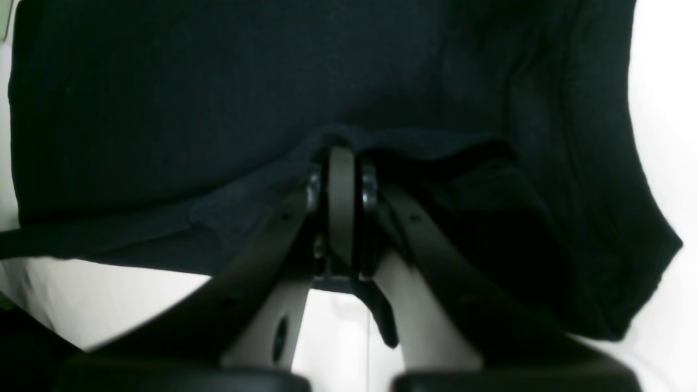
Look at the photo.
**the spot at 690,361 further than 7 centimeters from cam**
Yes.

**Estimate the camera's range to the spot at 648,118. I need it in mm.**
143

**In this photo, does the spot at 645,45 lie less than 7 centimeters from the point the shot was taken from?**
No.

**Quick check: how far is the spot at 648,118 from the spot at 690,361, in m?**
0.125

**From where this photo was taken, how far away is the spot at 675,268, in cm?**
14.3

